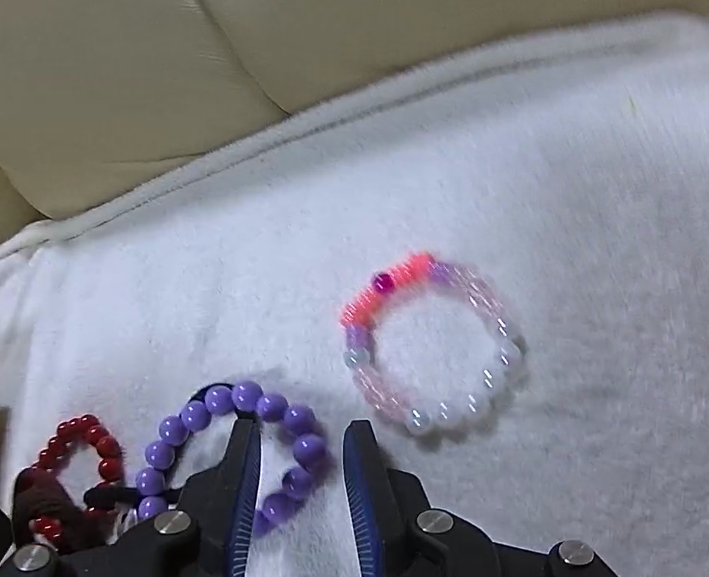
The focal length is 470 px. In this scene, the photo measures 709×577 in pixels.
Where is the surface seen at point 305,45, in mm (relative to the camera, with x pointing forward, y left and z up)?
(181, 18, 105)

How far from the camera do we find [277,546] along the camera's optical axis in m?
0.118

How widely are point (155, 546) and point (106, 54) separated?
22.9cm

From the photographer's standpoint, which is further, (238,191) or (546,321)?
(238,191)

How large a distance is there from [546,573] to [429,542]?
0.023 metres

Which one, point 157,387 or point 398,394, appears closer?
point 398,394

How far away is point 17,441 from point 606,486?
0.852ft

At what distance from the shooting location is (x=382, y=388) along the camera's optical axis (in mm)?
130

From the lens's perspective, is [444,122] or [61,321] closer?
[444,122]

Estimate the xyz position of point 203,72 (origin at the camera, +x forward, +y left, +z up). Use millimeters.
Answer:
(192, 67, 101)

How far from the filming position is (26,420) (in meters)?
0.194

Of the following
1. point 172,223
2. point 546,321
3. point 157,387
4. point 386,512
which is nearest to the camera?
point 386,512

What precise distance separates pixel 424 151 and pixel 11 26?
0.269 metres

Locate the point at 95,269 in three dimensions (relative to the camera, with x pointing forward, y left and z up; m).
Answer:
(0.230, 0.142, 0.012)

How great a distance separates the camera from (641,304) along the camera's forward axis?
4.48 inches

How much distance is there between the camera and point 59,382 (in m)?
0.197

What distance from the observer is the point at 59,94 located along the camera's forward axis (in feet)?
0.710

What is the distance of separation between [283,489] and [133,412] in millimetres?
79

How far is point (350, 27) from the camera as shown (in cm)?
17.5

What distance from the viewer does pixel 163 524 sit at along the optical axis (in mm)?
72

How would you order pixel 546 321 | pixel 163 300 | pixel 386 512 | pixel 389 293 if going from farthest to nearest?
pixel 163 300, pixel 389 293, pixel 546 321, pixel 386 512

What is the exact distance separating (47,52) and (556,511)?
31.5 centimetres

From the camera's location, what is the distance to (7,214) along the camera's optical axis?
0.310 meters
